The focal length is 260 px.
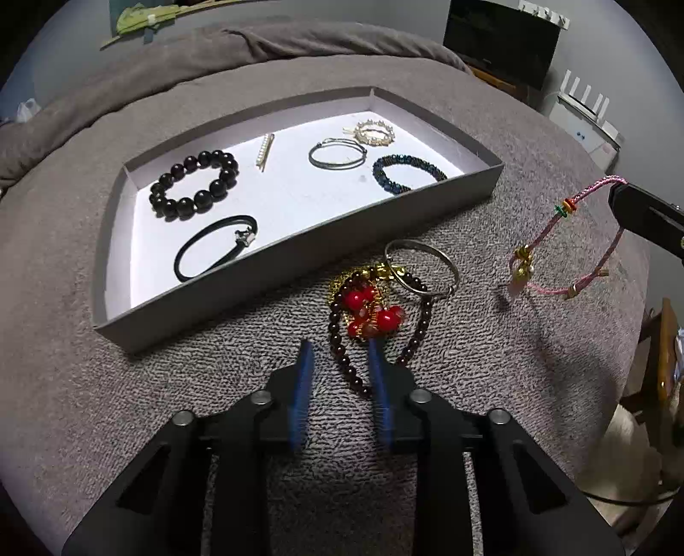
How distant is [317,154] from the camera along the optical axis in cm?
21.4

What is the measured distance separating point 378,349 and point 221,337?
3.06 inches

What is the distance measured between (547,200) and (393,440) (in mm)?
279

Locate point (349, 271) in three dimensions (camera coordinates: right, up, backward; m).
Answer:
(0.004, 0.007, -0.148)

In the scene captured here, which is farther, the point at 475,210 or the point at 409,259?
the point at 475,210

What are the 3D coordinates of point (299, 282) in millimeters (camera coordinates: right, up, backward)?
(-24, 0, -142)

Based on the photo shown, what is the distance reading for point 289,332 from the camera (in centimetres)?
12.7

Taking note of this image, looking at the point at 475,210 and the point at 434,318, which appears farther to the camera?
the point at 475,210

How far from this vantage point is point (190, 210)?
169mm

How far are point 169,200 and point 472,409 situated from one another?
242mm

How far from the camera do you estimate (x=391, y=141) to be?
231 mm

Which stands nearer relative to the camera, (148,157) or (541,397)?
(541,397)

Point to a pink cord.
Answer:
(552, 223)

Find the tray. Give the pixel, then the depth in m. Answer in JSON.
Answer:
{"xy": [299, 252], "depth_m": 0.124}

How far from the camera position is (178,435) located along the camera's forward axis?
0.185 feet

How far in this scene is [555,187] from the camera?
226 mm

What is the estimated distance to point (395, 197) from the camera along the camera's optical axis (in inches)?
5.10

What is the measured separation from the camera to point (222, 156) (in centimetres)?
19.8

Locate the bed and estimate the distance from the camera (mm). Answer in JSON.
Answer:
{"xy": [535, 364], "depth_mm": 124}

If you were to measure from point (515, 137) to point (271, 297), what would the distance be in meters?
0.413
